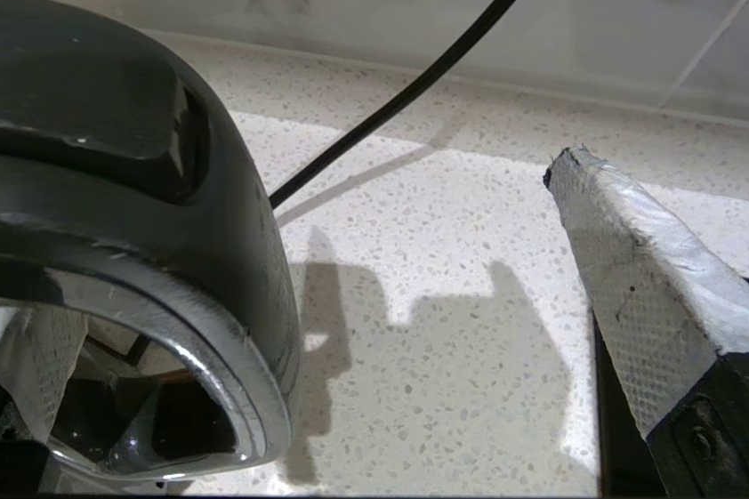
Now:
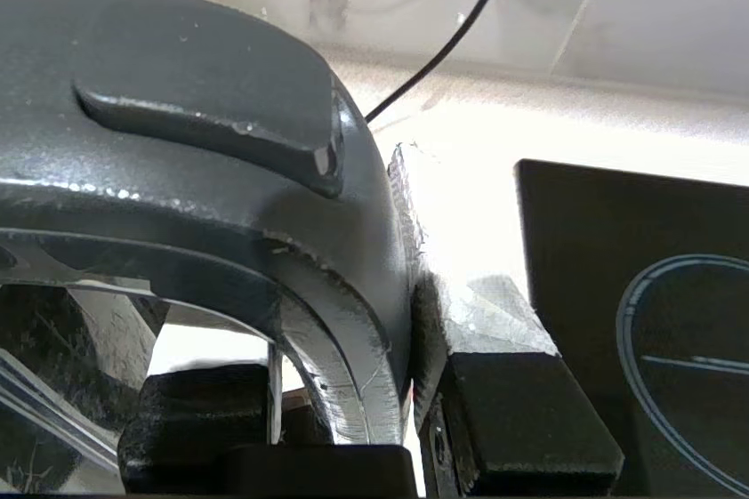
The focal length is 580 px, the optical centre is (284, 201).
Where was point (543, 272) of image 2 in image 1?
[632, 492]
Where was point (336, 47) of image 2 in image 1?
[290, 43]
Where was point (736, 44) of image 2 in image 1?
out of view
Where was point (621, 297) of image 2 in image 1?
out of view
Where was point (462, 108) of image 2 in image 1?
[503, 153]
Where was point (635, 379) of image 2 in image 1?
out of view
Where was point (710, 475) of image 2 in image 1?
out of view
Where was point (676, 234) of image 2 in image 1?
out of view
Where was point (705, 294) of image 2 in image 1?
out of view
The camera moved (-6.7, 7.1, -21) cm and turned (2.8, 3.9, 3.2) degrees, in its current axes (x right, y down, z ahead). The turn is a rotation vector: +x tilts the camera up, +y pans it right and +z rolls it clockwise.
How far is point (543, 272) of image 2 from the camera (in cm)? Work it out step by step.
In image 1: (632, 492)
Lens distortion: small
Corrected for the turn = (632, 492) rotated by (-2.8, -3.9, -3.2) degrees = (604, 497)
Parallax in y = 497 − 272 = 225 px
Pixels from centre = 497 − 201 = 296 px
Depth = (focal length × move down − pixels from centre × move ahead) / parallax = (580 × 7.1 − 296 × (-21)) / 225 = (4118 − (-6216)) / 225 = 10334 / 225 = 45.9 cm
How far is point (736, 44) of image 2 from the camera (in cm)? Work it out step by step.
In image 1: out of view, so can't triangulate
Estimated depth ≈ 47.7 cm
